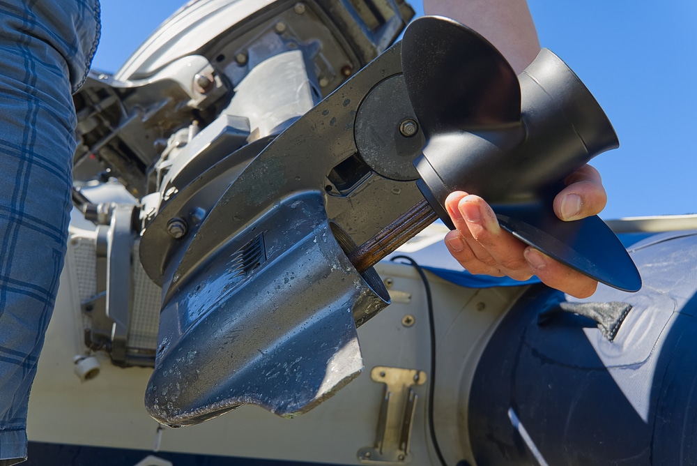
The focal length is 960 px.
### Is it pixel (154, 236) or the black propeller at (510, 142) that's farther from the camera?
pixel (154, 236)

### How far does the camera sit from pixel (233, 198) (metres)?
0.881 metres

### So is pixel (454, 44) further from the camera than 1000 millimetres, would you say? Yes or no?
no

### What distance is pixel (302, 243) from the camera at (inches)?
30.9 inches

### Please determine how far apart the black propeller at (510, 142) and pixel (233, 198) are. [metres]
0.271 metres

